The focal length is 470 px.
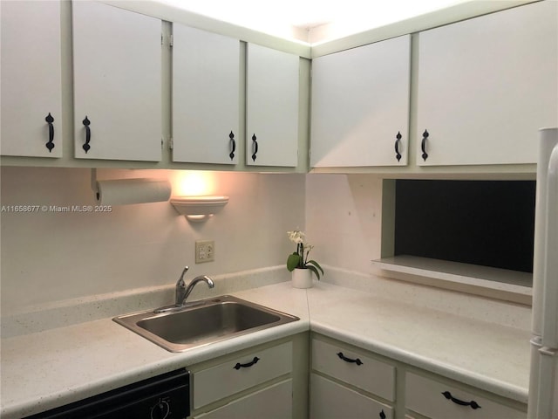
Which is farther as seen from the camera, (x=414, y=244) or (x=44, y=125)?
(x=414, y=244)

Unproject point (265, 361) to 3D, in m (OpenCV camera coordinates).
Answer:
(-0.05, 0.60, 1.85)

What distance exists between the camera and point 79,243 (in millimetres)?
1886

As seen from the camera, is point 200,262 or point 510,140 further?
point 200,262

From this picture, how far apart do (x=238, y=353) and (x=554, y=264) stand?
44.8 inches

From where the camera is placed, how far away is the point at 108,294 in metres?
1.97

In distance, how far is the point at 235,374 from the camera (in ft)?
5.72

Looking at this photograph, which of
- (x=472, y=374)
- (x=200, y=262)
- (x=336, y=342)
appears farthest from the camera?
(x=200, y=262)

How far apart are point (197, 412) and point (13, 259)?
875 millimetres

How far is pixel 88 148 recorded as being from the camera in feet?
5.23

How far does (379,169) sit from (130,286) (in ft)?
3.96

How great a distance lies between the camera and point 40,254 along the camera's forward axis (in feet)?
5.86

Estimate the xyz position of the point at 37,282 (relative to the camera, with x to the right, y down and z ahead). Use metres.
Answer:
(-0.92, 0.28, 1.79)

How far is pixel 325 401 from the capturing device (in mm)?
1958

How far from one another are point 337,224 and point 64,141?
1505 mm

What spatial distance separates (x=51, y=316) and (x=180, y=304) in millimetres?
548

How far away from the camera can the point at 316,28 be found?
2609mm

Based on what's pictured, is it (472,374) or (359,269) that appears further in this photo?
(359,269)

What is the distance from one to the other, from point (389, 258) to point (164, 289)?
112 cm

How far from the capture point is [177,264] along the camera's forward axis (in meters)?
2.22

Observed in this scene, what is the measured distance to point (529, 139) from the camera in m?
1.57

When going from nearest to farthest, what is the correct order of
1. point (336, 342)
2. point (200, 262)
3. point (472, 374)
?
1. point (472, 374)
2. point (336, 342)
3. point (200, 262)

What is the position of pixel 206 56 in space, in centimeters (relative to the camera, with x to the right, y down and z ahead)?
(-30, -63, 191)
